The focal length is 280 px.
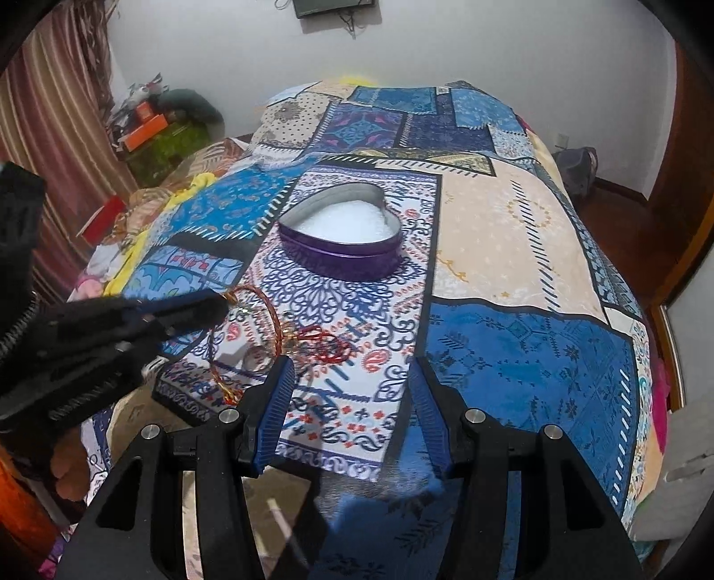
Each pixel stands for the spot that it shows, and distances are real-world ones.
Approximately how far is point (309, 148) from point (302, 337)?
1.661 ft

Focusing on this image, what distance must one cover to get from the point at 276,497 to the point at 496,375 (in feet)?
0.417

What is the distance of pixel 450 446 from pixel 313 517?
0.231 feet

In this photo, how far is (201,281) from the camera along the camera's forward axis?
0.238 meters

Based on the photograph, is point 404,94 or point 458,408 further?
point 404,94

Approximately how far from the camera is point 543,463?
50mm

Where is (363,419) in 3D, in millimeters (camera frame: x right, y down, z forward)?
(8, 62, 127)

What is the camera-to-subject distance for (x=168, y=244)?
282mm

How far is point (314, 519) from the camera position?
0.086 m

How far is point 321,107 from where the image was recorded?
60.3cm

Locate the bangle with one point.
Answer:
(272,315)

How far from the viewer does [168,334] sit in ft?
0.368

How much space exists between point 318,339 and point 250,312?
0.208 ft

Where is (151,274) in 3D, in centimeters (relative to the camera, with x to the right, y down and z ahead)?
(-22.1, -2.3, 25.2)

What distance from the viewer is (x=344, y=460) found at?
0.107 meters

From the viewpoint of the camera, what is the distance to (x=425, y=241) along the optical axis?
0.773ft

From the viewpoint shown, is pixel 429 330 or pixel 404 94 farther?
pixel 404 94

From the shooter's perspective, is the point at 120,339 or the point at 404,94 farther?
the point at 404,94

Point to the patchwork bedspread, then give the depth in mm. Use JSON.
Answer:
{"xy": [513, 250], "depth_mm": 217}
